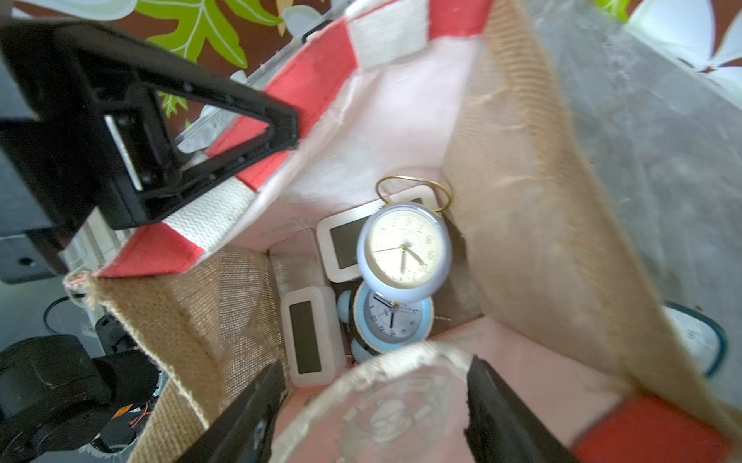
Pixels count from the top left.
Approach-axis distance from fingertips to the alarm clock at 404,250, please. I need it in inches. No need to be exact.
5 inches
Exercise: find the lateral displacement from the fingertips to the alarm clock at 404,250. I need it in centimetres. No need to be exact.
3 centimetres right
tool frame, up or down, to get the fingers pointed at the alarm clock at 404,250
down
